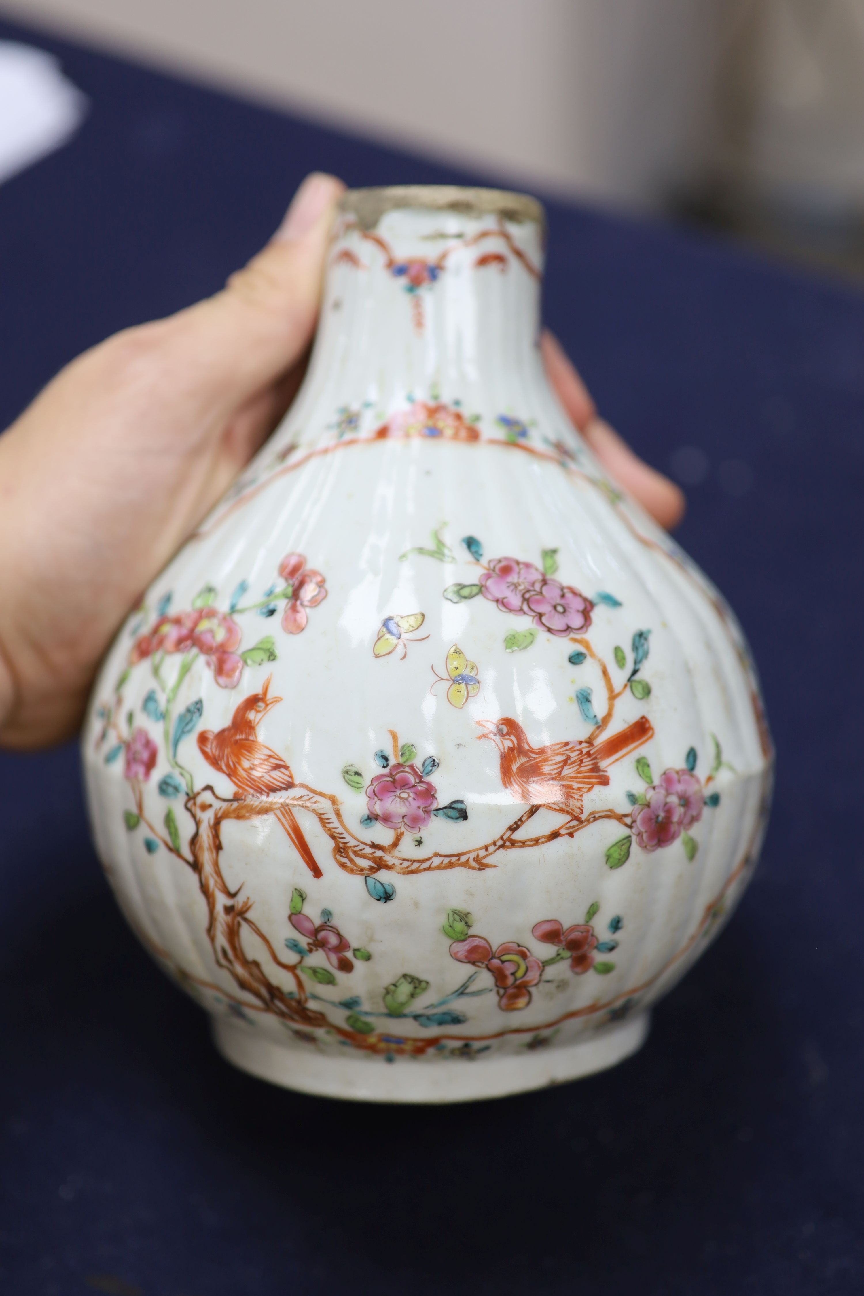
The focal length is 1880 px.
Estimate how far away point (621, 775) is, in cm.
38.2
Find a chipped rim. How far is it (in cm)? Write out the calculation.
Location: (441, 202)
Endpoints: (342, 200), (542, 205)
Span in the image = sqrt((542 - 342)**2 + (205 - 200)**2) = 200 px
True span ~ 4.5 cm
Depth = focal length * true span / span in the image = 1880 * 4.5 / 200 = 42.3 cm
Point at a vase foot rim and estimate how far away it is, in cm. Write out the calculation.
Location: (425, 1071)
Endpoints: (227, 1059), (643, 1043)
Span in the image = sqrt((643 - 227)**2 + (1059 - 1043)**2) = 416 px
True span ~ 9.0 cm
Depth = focal length * true span / span in the image = 1880 * 9.0 / 416 = 40.7 cm
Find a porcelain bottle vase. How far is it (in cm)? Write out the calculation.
Location: (428, 706)
Endpoints: (421, 1095), (434, 188)
Span in the image = sqrt((434 - 421)**2 + (1095 - 188)**2) = 907 px
True span ~ 18.9 cm
Depth = focal length * true span / span in the image = 1880 * 18.9 / 907 = 39.2 cm
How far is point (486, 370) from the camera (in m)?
0.420
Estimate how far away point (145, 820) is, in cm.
39.7
